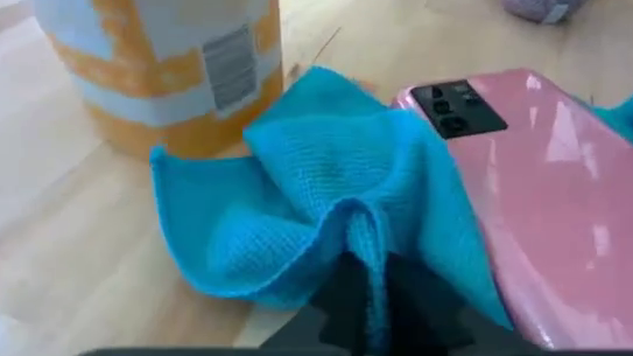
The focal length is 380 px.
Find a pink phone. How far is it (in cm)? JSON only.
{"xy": [593, 221], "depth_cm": 10.6}
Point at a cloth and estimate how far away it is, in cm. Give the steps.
Position in the image: (347, 186)
Edges: (183, 273), (460, 180)
Span in pixels = sqrt((460 - 183)**2 + (273 - 180)**2) = 292 px
Physical span ~ 8.6 cm
Distance from the camera = focal length * physical span / span in pixels = 380 * 8.6 / 292 = 11.2 cm
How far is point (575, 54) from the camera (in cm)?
25.1
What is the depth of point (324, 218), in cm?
10.2
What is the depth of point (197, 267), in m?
0.11
